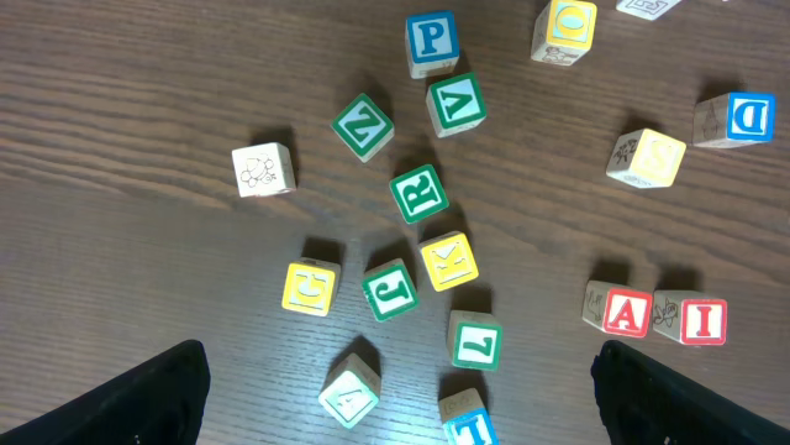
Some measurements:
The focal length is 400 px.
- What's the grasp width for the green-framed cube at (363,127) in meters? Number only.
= 0.033
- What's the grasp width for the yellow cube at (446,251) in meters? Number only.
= 0.030
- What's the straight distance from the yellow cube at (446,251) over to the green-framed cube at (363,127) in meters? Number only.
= 0.094
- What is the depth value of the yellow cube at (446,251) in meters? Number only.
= 0.256
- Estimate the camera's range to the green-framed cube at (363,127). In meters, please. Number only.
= 0.252
